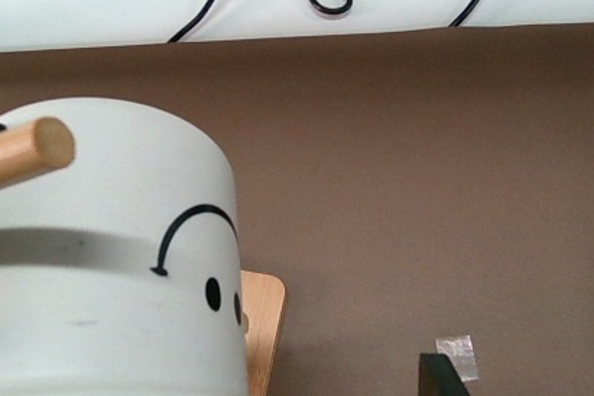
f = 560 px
How far off is the cup located at column 81, row 285 from the hand's fingertips in centimetres? Just the number.
Answer:
6.2
